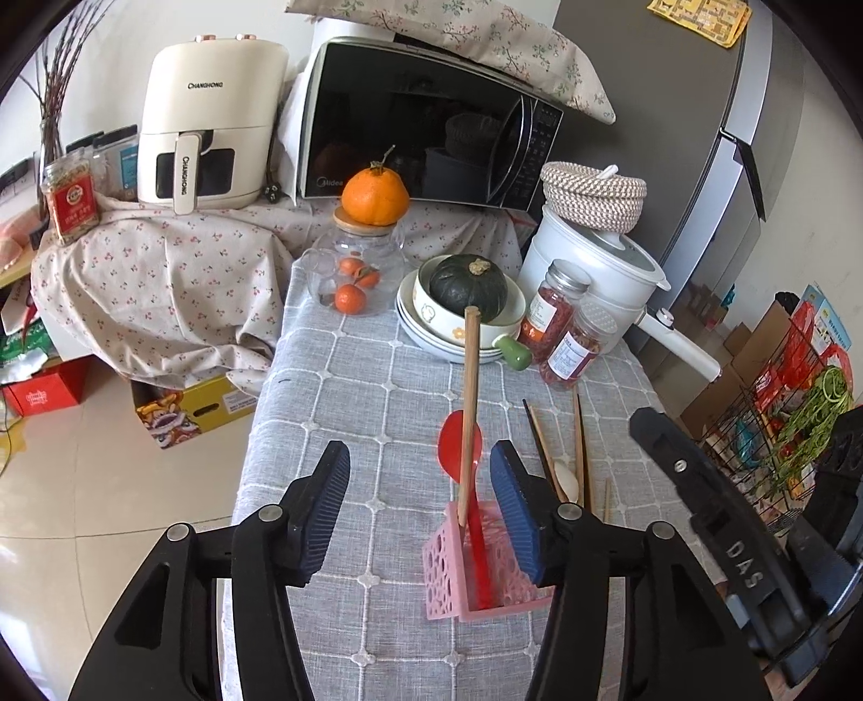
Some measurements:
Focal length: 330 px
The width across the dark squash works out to 9.8 cm.
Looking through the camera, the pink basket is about 16.5 cm away.
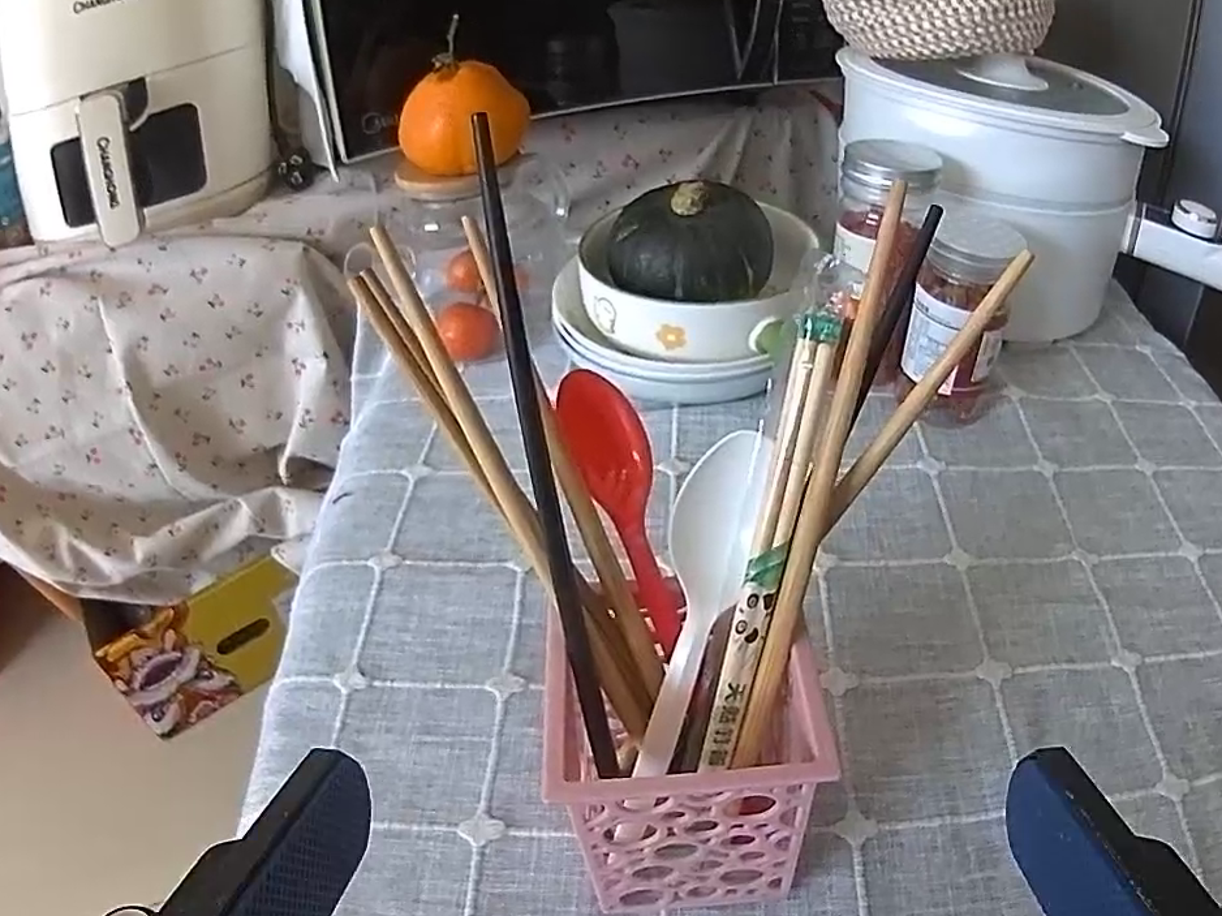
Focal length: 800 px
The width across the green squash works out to 9.8 cm.
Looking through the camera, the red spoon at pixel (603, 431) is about 23.9 cm away.
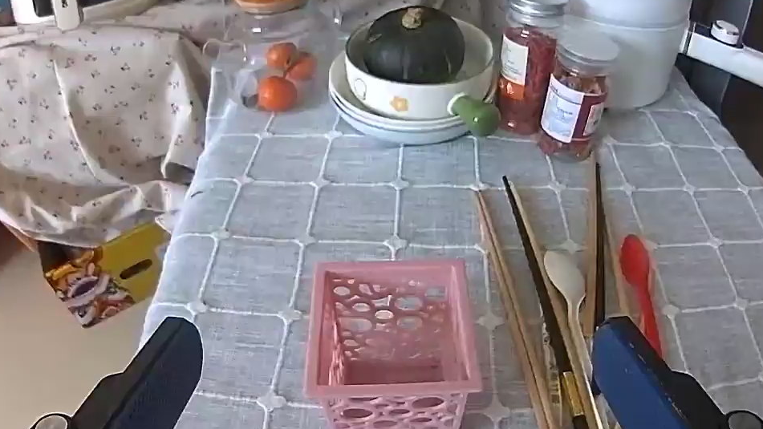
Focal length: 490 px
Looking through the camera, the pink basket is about 30.7 cm away.
